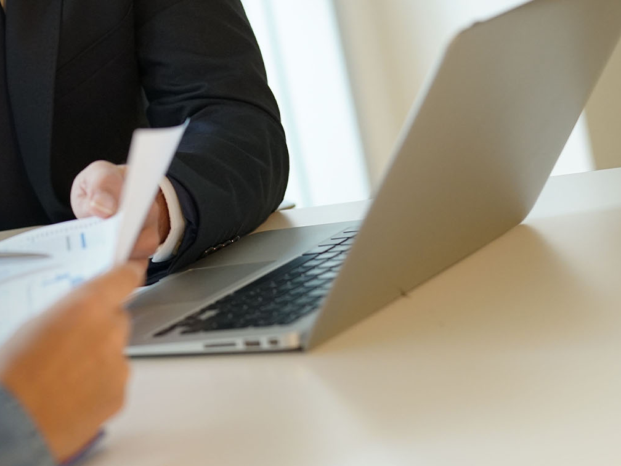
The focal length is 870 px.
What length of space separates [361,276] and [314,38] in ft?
6.76

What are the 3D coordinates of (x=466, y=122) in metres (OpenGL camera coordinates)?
(0.09, 0.06, -0.52)

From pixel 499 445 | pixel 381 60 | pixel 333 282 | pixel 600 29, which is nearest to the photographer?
pixel 499 445

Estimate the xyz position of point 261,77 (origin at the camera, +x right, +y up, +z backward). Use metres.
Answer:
(-0.06, 0.20, -1.13)

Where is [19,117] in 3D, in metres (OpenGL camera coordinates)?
(-0.37, 0.15, -1.06)

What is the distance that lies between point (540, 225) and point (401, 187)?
0.31m

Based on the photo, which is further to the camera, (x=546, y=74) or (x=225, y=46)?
(x=225, y=46)

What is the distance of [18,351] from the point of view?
0.34 meters

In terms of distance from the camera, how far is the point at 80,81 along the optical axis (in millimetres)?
1110

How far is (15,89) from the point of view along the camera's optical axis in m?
1.06

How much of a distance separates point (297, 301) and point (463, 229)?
0.49 feet

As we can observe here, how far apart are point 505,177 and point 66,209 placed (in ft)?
2.06

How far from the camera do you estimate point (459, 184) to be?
0.57 m

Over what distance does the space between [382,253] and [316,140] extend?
6.80 ft

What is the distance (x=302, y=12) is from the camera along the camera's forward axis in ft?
8.08

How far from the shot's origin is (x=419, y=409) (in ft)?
1.29

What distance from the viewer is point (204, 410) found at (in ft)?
1.40

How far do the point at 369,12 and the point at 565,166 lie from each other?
72cm

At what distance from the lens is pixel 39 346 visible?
0.34m

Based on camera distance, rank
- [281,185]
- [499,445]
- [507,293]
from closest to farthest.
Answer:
[499,445]
[507,293]
[281,185]

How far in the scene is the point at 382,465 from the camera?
0.34 m

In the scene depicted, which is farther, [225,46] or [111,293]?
[225,46]
